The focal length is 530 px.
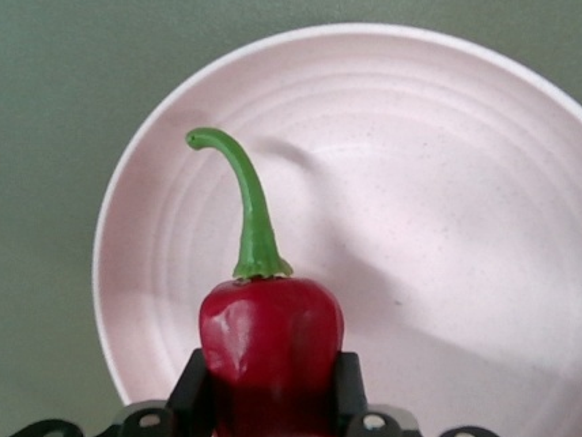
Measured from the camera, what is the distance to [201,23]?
195mm

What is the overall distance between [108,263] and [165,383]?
5.6 cm

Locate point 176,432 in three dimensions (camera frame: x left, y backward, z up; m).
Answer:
(0.025, -0.118, -0.047)

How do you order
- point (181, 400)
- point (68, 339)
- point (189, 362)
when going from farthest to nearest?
point (68, 339)
point (189, 362)
point (181, 400)

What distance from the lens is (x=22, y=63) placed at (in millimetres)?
225

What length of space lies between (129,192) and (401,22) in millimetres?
111

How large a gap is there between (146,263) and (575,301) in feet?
0.504

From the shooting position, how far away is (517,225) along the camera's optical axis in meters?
0.170

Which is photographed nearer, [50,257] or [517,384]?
[517,384]

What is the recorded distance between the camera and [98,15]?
0.208 meters

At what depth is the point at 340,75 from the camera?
169 mm

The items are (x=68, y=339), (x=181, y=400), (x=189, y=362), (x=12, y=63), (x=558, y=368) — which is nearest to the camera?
(x=181, y=400)

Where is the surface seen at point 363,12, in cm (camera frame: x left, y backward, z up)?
(-2.5, -17.5, 7.0)

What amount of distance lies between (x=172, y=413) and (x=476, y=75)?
0.401 feet

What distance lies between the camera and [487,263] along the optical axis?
177 mm

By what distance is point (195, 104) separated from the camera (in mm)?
176

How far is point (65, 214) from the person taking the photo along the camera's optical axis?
0.237 m

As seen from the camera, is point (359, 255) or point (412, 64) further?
point (359, 255)

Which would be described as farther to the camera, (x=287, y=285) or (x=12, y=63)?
(x=12, y=63)

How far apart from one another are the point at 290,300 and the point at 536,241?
0.085 metres

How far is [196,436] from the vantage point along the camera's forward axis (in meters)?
0.135

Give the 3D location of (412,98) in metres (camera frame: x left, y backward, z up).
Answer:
(-0.039, -0.167, 0.038)

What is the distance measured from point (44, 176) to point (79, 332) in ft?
0.245
